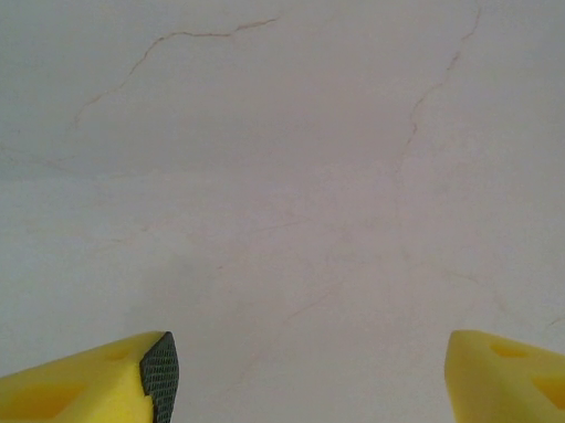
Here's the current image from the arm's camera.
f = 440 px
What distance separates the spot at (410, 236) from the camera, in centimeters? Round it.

Approximately 25 cm.

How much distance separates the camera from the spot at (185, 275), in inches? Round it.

Approximately 9 in.

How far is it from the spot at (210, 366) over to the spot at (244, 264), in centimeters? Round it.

Approximately 5 cm.

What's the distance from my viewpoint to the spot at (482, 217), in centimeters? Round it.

Approximately 26 cm.

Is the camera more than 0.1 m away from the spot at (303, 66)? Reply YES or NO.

YES.

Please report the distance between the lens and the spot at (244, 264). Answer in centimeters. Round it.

Approximately 23 cm.

